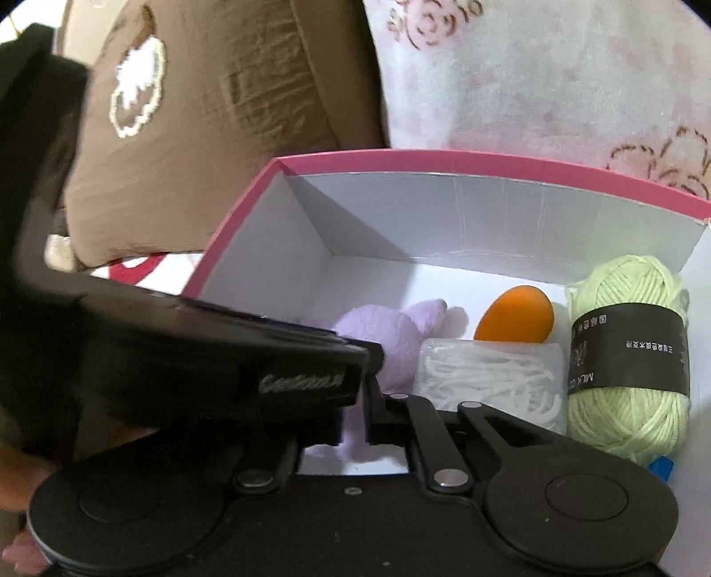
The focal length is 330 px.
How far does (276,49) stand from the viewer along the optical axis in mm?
159

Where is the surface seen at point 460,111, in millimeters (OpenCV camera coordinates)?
(58, -105, 149)

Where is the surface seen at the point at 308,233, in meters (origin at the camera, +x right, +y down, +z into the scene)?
(-0.035, -0.059, 0.258)

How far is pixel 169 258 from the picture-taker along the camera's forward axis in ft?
1.280

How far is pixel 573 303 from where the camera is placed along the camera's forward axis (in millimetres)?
166

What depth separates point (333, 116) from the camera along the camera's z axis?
0.197 meters

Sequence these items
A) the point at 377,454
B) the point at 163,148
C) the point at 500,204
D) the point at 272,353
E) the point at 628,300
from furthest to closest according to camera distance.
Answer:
the point at 163,148, the point at 377,454, the point at 500,204, the point at 628,300, the point at 272,353

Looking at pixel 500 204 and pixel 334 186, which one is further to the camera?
pixel 334 186

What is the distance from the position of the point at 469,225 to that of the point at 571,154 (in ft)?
0.268

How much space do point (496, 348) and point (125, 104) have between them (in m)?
0.394

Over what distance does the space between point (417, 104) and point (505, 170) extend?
2.49 inches

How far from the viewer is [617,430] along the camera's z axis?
11.1 cm

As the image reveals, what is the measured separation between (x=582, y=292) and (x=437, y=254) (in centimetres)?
11.0

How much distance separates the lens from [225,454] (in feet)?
0.209

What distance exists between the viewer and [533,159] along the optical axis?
0.137m

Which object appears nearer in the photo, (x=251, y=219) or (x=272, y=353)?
(x=272, y=353)

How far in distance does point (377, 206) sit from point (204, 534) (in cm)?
20.9

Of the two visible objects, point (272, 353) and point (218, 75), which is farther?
point (218, 75)

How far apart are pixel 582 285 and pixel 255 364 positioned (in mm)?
184

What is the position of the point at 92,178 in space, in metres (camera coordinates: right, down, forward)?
(-0.368, -0.182, 0.332)

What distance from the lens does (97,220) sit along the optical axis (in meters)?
0.373

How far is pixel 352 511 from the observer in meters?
0.049

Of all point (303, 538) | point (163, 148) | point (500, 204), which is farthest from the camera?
point (163, 148)
